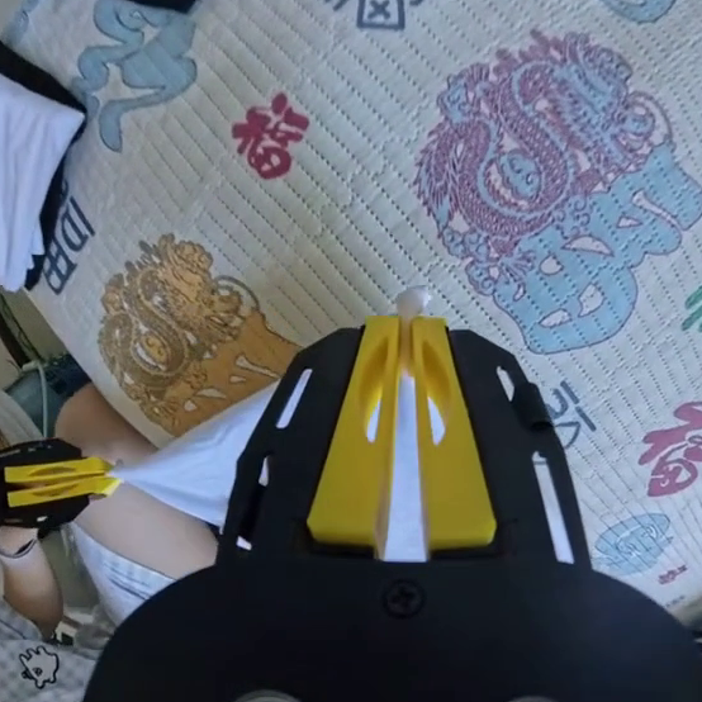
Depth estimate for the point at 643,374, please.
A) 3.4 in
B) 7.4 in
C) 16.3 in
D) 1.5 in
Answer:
B)
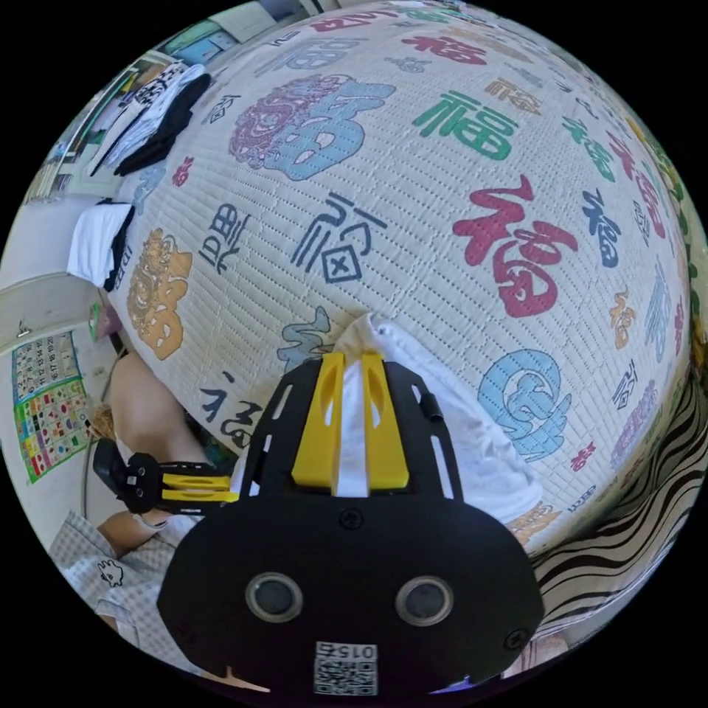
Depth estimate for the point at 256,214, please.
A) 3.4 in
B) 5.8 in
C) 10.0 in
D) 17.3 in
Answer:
B)
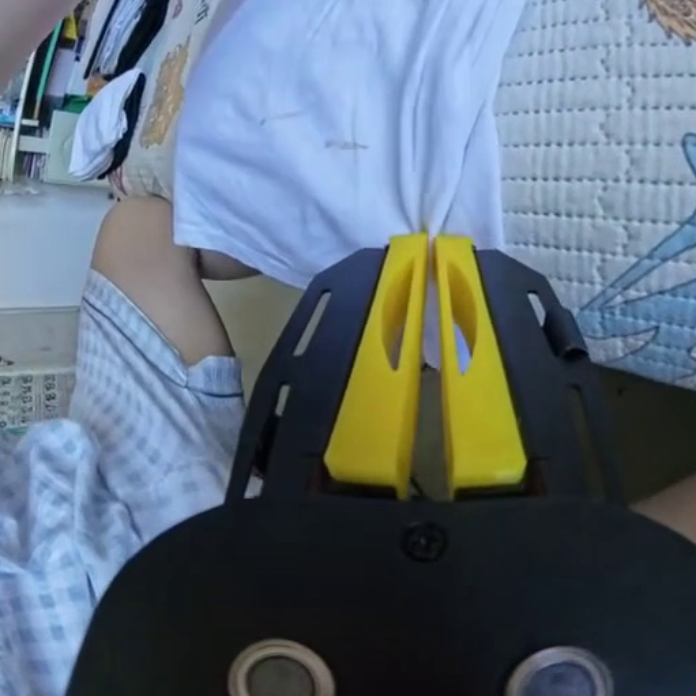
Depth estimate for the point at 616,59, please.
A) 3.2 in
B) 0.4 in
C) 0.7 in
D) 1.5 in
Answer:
A)
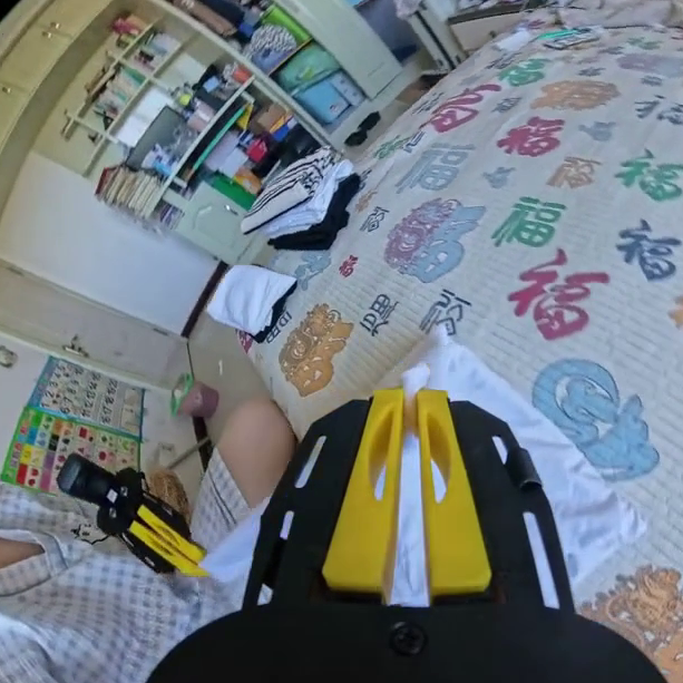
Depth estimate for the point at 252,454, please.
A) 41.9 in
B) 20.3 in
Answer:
B)
